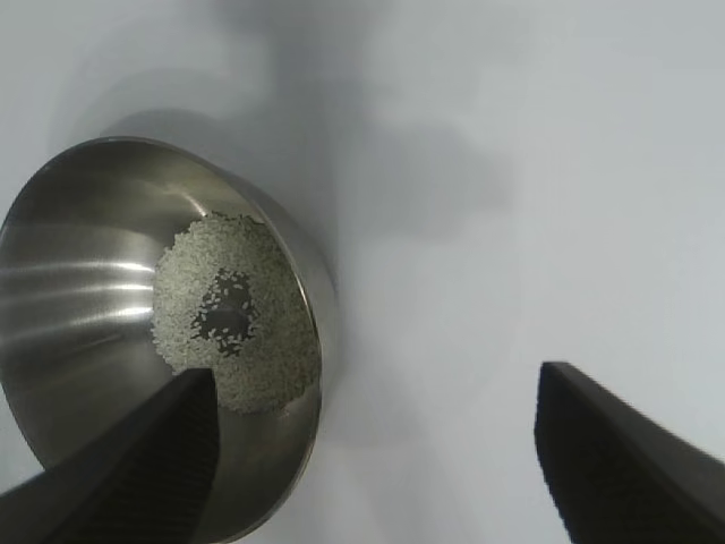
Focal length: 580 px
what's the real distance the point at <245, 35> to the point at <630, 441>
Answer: 334 mm.
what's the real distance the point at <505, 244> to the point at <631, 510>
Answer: 238 mm.
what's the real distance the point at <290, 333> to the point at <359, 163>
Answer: 110 mm.
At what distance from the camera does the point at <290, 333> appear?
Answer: 351 mm.
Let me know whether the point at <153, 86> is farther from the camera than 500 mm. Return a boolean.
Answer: False
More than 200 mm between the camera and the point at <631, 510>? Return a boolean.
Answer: False
